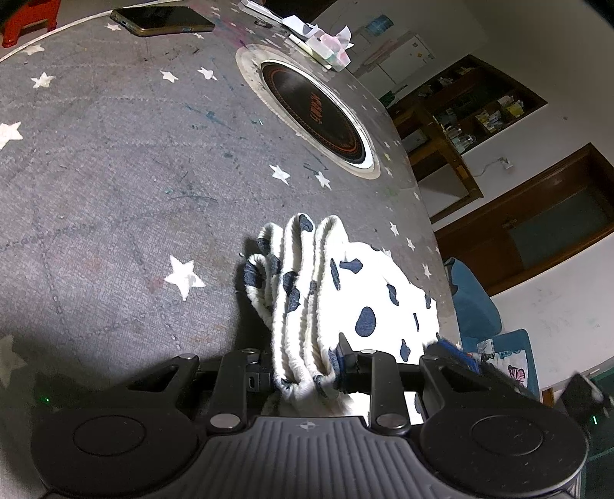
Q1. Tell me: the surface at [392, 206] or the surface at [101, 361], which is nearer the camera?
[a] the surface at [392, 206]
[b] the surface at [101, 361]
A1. b

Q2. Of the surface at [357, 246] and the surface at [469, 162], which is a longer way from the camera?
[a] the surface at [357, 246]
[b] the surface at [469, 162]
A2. b

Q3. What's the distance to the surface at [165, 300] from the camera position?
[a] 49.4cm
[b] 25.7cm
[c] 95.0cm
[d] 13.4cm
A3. d

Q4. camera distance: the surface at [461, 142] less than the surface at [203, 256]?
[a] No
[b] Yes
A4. a

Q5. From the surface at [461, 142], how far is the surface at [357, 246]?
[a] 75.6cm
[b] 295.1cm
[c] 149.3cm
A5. b

